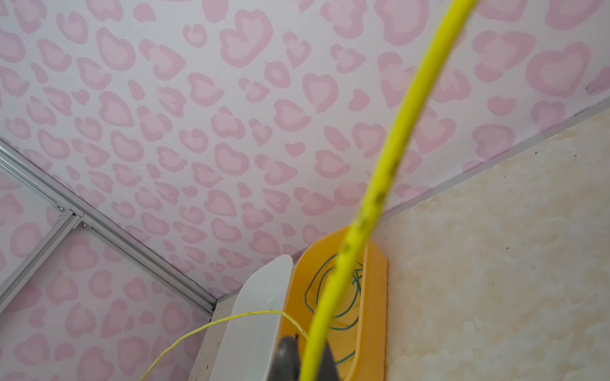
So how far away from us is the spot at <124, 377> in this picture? 85.0 cm
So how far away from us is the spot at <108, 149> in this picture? 76.3 cm
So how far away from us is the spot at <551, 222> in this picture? 43.9 cm
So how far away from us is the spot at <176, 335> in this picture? 95.9 cm
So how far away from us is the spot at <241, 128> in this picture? 65.7 cm
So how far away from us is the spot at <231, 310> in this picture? 90.3 cm
